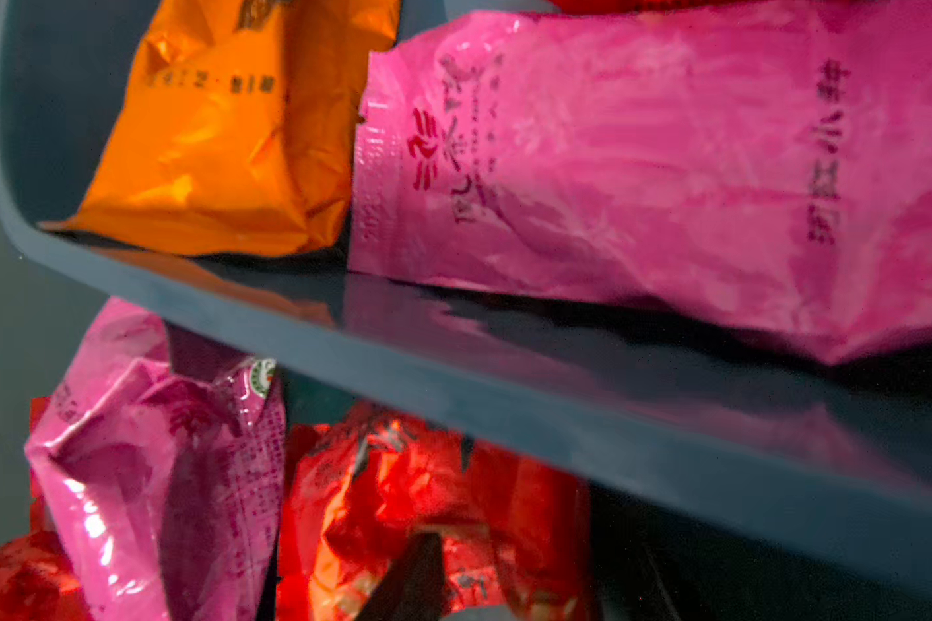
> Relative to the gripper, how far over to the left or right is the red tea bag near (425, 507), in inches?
Left: 0.7 in
